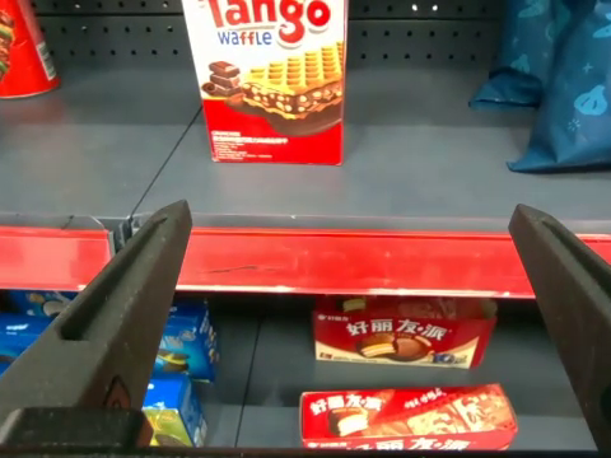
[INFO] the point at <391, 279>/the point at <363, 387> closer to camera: point at <391, 279>
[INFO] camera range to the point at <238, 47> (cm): 27.9
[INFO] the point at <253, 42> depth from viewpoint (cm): 27.7
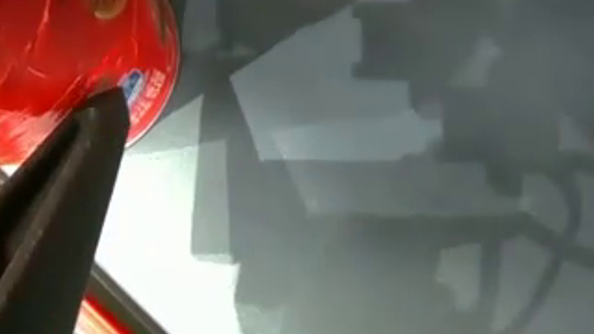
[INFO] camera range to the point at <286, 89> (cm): 20.3
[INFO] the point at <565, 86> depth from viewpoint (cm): 21.3
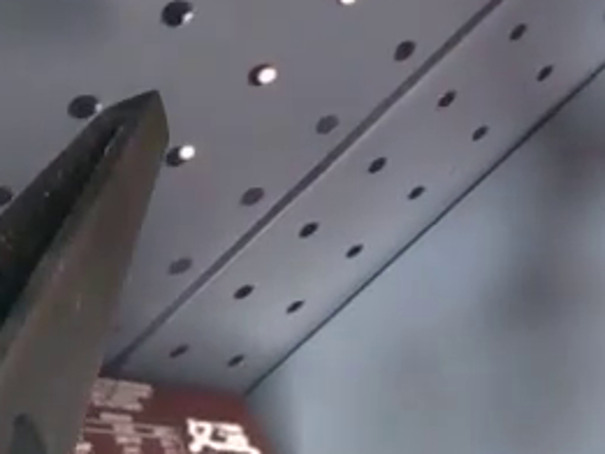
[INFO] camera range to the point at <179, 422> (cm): 20.5
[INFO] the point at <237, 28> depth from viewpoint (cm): 15.1
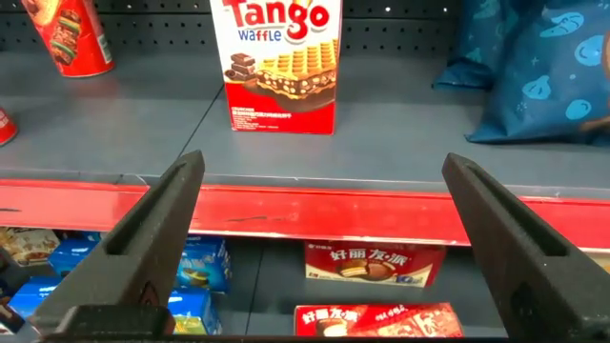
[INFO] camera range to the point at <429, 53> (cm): 49.0
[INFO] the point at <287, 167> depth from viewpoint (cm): 26.3
